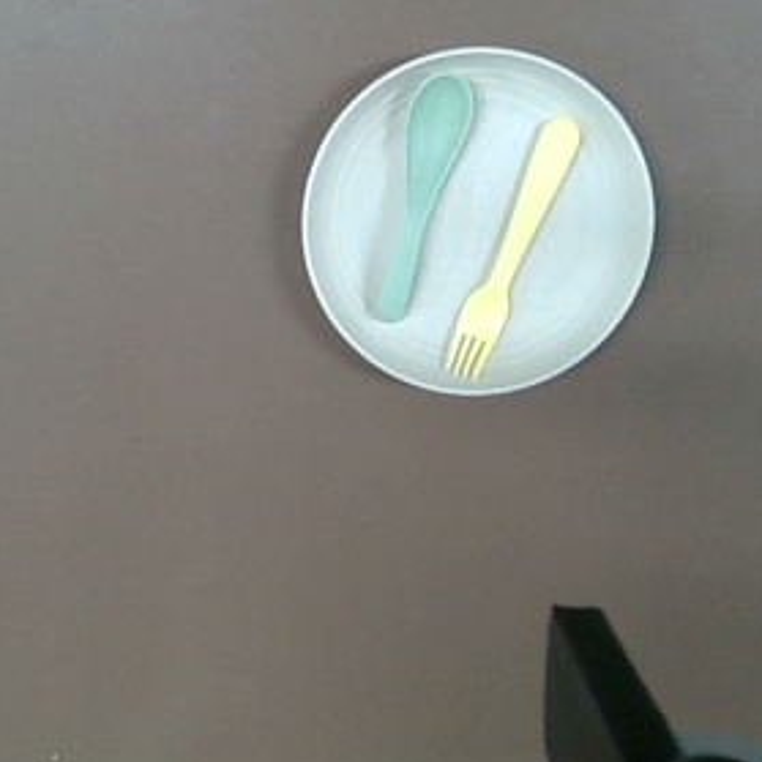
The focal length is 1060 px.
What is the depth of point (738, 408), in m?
0.64
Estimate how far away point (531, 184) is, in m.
0.61
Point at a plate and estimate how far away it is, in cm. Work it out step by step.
Pixel: (602, 258)
Opposite edges: (301, 221), (654, 221)
Size in pixels = 654 - 301 = 353 px
Real size: about 20.2 cm
Distance from the camera = focal length * real size / size in pixels = 1060 * 20.2 / 353 = 60.7 cm
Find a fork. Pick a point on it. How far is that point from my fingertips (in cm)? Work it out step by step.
Where the fingertips would meet: at (237, 666), depth: about 16.4 cm
Fork: at (512, 247), depth: about 61.8 cm
Forward = object depth - fingertip depth = 61.8 - 16.4 = 45.4 cm
Right of the fingertips: about 13.2 cm
Down from the fingertips: about -7.3 cm
Distance = sqrt(forward^2 + right^2 + down^2) = sqrt(45.4^2 + 13.2^2 + (-7.3)^2) = 47.8 cm
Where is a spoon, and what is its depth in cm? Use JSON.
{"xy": [419, 198], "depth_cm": 61.0}
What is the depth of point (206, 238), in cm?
63.1
